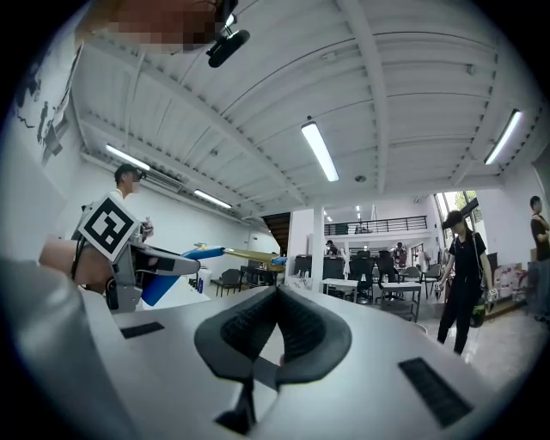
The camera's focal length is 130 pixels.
Estimate how far from the lens pixel (302, 264) is.
(1) 5.7ft
(2) 2.7ft
(3) 11.8ft
(3) 11.8ft
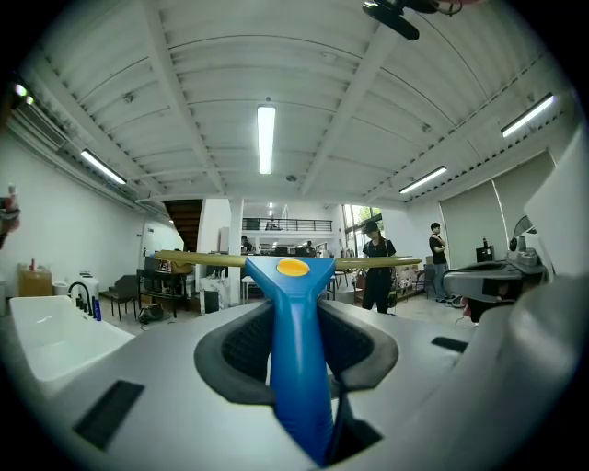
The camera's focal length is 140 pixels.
Estimate how far from the lens pixel (329, 173) is.
(1) 5.1ft
(2) 9.9ft
(2) 9.9ft
